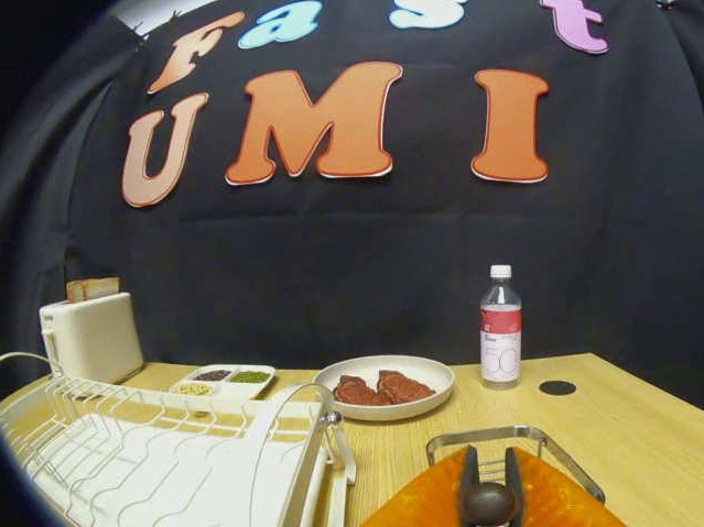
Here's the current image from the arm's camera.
Give me the range from the camera to the bottle at (500, 328). Round it.
17 inches
Can you tell how far the orange plate at (561, 509) is from the camera? Round it.
3 inches
What distance is pixel (386, 193) from the camera at? Round it.
26 inches
What's the distance to pixel (463, 154) from the camera position? Round it.
25 inches
i need the depth for pixel (212, 185)
Round it.
29 inches
What's the camera's distance to pixel (240, 317)? Round it.
28 inches
